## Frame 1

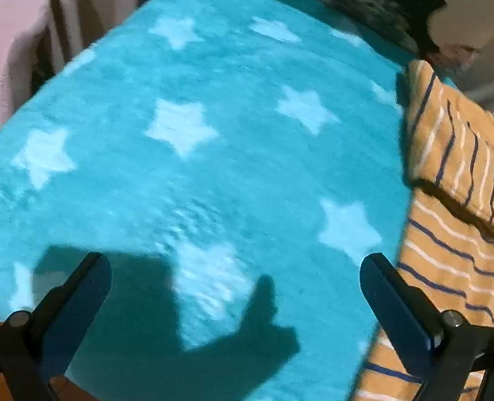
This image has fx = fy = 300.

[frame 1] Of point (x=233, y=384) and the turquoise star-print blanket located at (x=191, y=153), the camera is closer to point (x=233, y=384).
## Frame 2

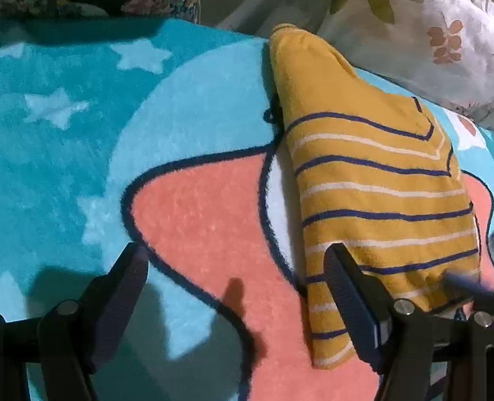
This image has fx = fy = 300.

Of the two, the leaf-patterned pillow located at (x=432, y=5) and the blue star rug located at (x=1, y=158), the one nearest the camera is the blue star rug.
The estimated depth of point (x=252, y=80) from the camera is 0.278 m.
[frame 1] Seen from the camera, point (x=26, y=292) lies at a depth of 0.143 m.
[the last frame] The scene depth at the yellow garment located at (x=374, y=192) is 0.203 m.
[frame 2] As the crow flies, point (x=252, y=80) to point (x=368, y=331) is 0.259 m.
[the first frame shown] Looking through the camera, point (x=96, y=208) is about 0.176 m away.
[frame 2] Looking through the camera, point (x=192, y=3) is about 0.276 m away.
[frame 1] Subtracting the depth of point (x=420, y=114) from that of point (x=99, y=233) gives -0.076 m.
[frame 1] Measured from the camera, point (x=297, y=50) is 0.271 m away.
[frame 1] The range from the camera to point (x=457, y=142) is 0.229 m.
